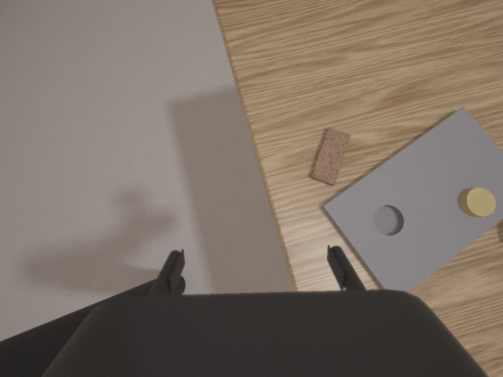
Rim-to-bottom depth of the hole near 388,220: 1.0 cm
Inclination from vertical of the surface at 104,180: 90°
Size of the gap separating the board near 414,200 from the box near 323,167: 1.1 cm
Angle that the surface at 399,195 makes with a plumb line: 90°
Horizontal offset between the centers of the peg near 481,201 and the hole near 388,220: 9.5 cm
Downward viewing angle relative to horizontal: 80°
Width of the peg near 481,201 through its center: 3.0 cm
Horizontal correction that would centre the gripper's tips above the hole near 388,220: 14.6 cm
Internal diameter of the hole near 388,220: 3.2 cm
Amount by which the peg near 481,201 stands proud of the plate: 1.0 cm
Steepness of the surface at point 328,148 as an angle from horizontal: 0°
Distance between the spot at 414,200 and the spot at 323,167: 10.2 cm
